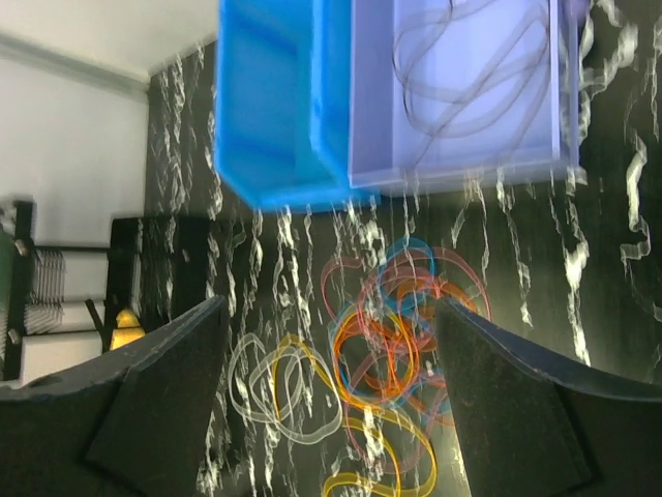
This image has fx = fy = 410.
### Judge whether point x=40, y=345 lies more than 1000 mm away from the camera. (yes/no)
No.

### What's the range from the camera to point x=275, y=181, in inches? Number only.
18.7

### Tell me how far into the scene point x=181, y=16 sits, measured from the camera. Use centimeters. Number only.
57.4

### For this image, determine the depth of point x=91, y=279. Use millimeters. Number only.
745

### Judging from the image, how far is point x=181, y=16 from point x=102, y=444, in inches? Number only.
25.7

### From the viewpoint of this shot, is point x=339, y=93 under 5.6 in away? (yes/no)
No.

